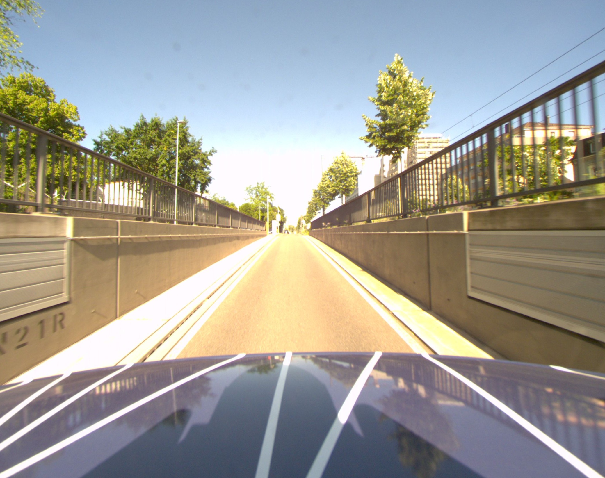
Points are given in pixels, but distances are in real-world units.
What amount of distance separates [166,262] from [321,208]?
112ft

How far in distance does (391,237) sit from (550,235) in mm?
3422

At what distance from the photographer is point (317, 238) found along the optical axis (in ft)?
71.9

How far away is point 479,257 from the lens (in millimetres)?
3130

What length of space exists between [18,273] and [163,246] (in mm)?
3006

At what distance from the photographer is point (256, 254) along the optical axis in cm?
1303

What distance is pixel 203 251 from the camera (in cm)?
814

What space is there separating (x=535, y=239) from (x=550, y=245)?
0.15m

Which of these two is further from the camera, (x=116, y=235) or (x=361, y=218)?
(x=361, y=218)

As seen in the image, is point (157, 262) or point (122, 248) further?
point (157, 262)

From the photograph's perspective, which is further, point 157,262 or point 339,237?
point 339,237

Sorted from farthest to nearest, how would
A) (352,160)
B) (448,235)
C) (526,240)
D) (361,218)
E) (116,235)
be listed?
(352,160)
(361,218)
(116,235)
(448,235)
(526,240)

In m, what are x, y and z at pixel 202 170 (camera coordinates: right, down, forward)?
(-13.71, -9.28, 34.69)

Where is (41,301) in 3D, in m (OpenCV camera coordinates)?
(-2.87, 0.68, 2.81)

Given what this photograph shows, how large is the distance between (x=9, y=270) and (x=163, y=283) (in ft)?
10.5

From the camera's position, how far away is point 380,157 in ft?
29.2

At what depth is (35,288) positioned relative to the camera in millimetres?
2717

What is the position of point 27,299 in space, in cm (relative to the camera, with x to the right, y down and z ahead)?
(-287, 63, 266)

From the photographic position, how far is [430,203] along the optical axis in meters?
4.53

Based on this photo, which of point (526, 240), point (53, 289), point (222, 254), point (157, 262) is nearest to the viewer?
point (526, 240)

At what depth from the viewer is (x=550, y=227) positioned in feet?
7.68

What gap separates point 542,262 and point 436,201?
2.16 meters

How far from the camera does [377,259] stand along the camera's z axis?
262 inches
